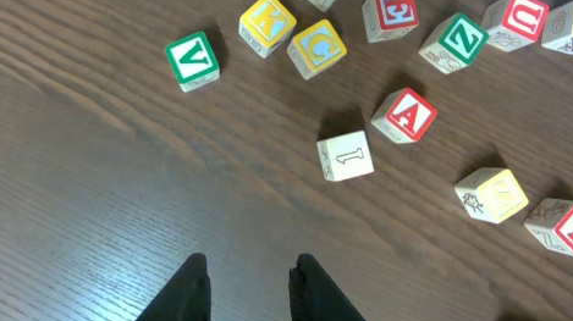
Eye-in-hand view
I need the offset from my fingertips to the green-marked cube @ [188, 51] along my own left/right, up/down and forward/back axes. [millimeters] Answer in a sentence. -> Expressed in the hand's own frame, the displacement to the green-marked cube @ [188, 51] is 40 mm left, 4 mm up and 203 mm forward.
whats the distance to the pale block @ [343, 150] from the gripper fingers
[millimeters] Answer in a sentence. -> The distance separating the pale block @ [343, 150] from the fingertips is 196 mm.
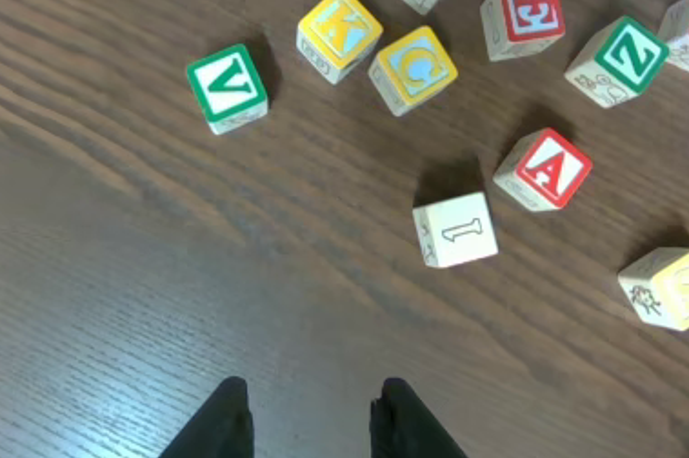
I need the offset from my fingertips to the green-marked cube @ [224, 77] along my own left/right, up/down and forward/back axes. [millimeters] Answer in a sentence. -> Expressed in the hand's own frame, the displacement to the green-marked cube @ [224, 77] is 39 mm left, 4 mm up and 202 mm forward.
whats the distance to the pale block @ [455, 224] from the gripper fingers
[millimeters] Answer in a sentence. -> The distance separating the pale block @ [455, 224] from the fingertips is 196 mm.
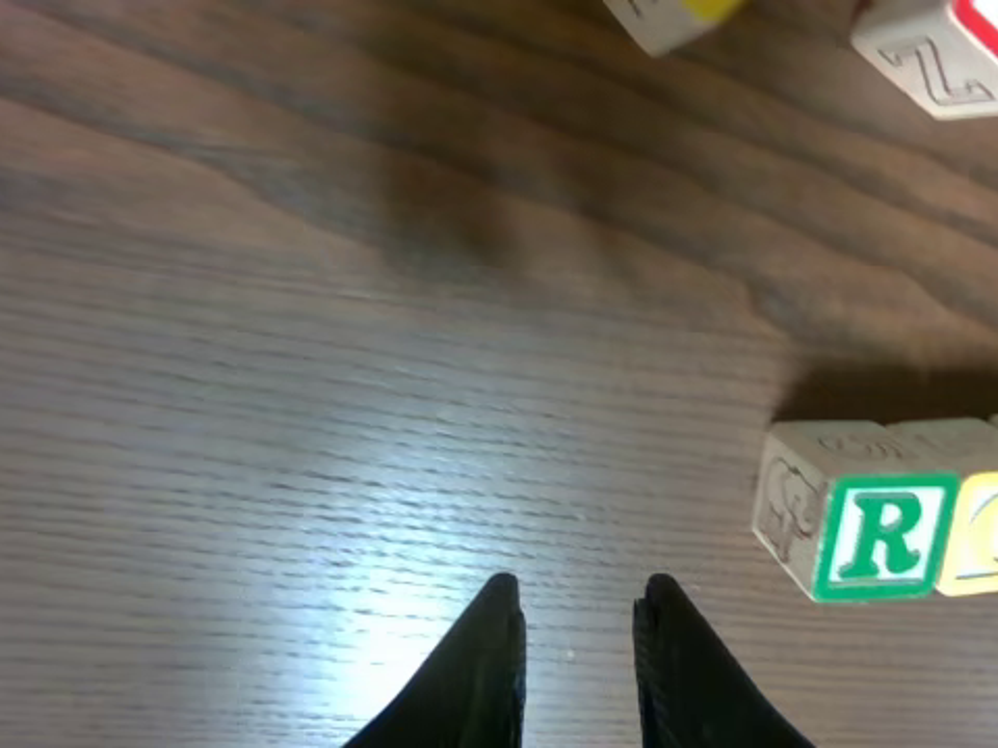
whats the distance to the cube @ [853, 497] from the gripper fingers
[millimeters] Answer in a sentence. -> The distance separating the cube @ [853, 497] from the fingertips is 71 mm.
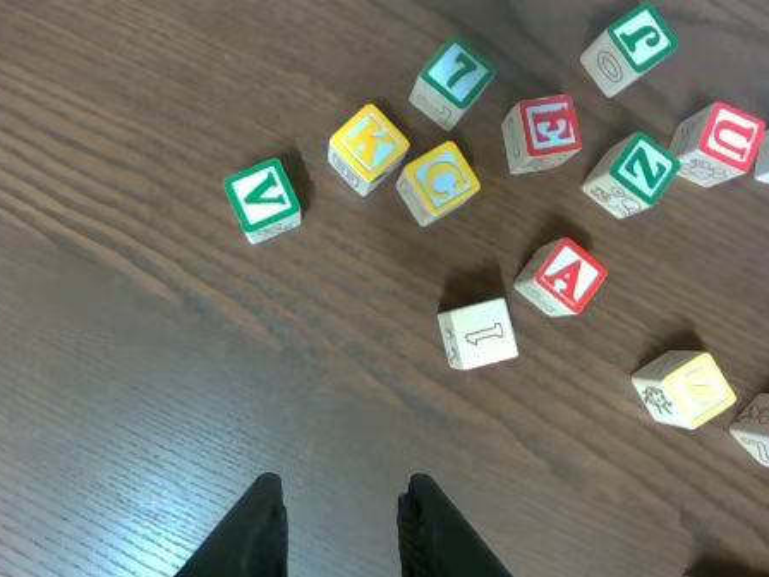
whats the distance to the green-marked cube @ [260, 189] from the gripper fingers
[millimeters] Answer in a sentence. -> The distance separating the green-marked cube @ [260, 189] from the fingertips is 206 mm.
